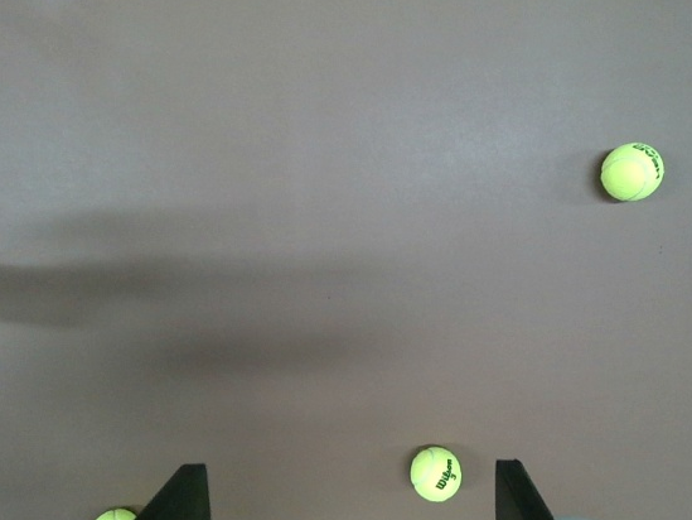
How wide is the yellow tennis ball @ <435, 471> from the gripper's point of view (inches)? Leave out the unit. 2.6
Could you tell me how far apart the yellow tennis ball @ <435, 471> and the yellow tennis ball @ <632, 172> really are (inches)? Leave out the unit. 17.2
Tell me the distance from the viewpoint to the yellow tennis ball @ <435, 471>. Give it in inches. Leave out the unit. 25.1
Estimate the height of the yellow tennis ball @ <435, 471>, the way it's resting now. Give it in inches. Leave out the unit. 2.1
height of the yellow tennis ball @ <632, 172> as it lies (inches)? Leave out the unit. 2.3
